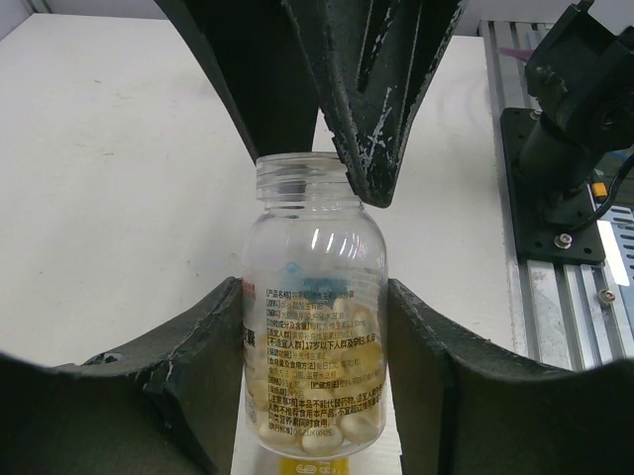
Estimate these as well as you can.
How much is the distance from the spot at (199, 312) to the spot at (292, 363)?
A. 3.1 cm
B. 1.5 cm
C. 14.0 cm
D. 6.6 cm
A.

How much is the distance from the spot at (502, 84) to the spot at (243, 327)?
A. 210.4 cm
B. 78.1 cm
C. 47.6 cm
D. 128.2 cm
C.

How much is the distance from the spot at (184, 197) to the spot at (61, 406)?
A. 35.9 cm
B. 69.7 cm
C. 9.5 cm
D. 18.5 cm
A.

